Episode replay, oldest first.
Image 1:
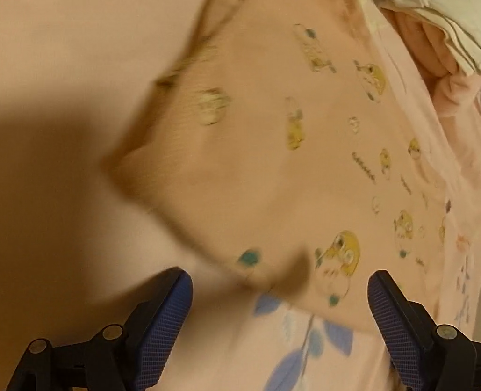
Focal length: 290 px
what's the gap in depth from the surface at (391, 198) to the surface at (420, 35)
The surface at (420, 35) sits 2.9 inches further back.
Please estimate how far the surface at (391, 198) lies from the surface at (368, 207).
I'd say 1.9 inches.
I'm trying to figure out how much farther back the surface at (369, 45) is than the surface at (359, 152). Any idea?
That's about 1.6 inches.
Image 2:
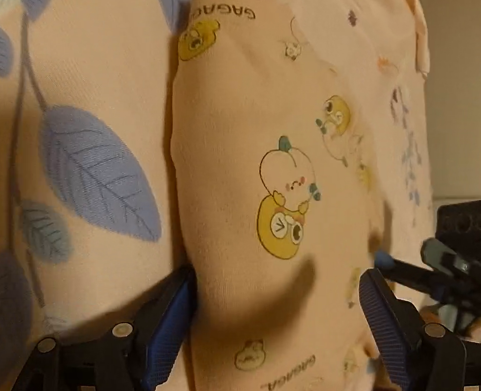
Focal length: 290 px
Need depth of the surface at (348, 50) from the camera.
Somewhere near 11.2 inches.
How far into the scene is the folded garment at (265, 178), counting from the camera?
Approximately 4.4 inches.
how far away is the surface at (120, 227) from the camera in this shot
I'd say 3.7 inches.
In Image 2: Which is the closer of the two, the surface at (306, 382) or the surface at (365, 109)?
The surface at (306, 382) is in front.
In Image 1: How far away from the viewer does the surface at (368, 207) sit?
I'd estimate 7.7 inches.
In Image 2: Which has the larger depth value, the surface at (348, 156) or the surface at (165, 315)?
The surface at (348, 156) lies farther out.
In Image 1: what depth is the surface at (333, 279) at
Somewhere near 6.4 inches.
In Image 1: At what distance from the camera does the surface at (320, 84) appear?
I'd estimate 6.9 inches.
